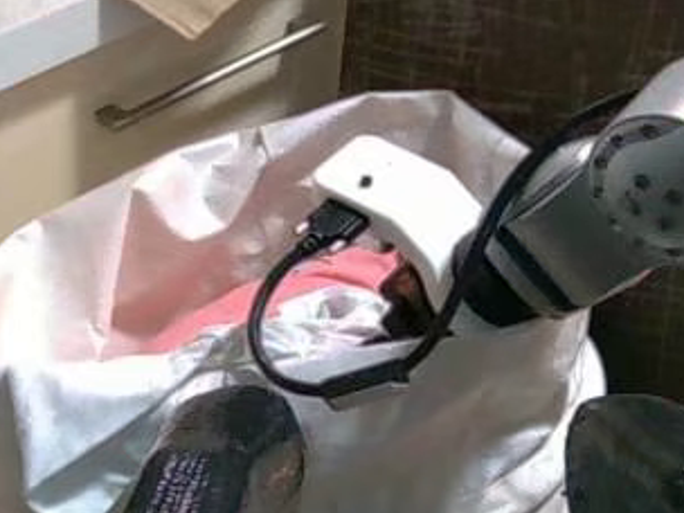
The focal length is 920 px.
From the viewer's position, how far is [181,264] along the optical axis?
598 mm

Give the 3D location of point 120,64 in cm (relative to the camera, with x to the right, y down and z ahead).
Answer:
(-15.1, -12.9, 63.3)

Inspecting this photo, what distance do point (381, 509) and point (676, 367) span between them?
244mm

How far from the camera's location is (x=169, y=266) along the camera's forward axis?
0.594 metres

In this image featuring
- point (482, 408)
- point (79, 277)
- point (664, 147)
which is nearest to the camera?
point (664, 147)

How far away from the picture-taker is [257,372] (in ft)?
1.180

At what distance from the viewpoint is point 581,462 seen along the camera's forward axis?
0.100 m

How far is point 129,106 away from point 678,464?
614mm

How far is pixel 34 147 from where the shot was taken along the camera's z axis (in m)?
0.613

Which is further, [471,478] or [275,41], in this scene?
[275,41]

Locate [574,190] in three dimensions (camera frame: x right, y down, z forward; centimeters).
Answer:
(7.9, -2.1, 31.1)

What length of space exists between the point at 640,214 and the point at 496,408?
132 millimetres

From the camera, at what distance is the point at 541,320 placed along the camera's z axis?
358mm

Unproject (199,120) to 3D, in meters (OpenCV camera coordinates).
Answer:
(-0.107, -0.099, 0.691)

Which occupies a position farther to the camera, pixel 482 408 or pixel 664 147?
pixel 482 408

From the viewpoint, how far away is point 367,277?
1.886ft

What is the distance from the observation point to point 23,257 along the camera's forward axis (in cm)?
54.6

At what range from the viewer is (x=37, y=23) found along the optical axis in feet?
1.904

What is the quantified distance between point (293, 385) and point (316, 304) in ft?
0.286

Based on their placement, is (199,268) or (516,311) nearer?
(516,311)

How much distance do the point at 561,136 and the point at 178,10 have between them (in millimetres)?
343

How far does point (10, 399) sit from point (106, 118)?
30.8 centimetres

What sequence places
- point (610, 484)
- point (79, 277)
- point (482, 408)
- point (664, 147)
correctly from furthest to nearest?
point (79, 277) > point (482, 408) > point (664, 147) > point (610, 484)
